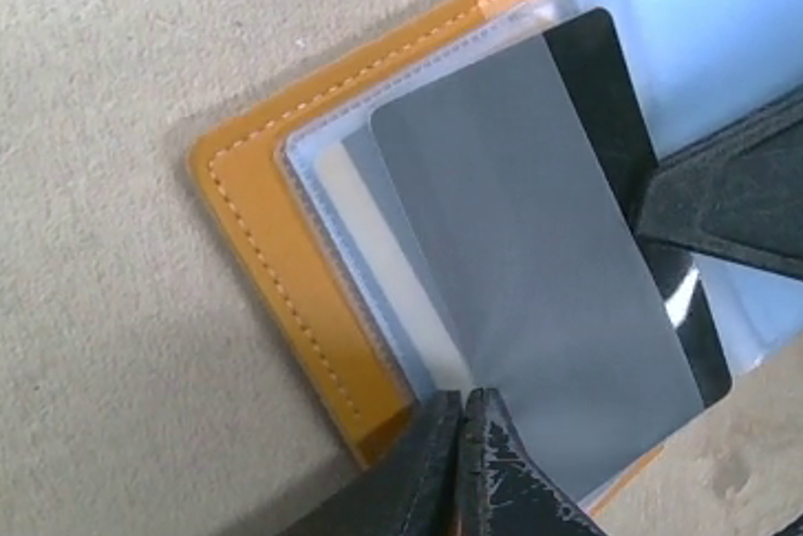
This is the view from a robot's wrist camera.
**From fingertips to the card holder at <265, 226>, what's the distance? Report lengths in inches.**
approximately 1.8 in

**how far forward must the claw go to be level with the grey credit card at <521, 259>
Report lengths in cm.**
approximately 2.4 cm

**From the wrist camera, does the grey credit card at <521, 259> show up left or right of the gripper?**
right

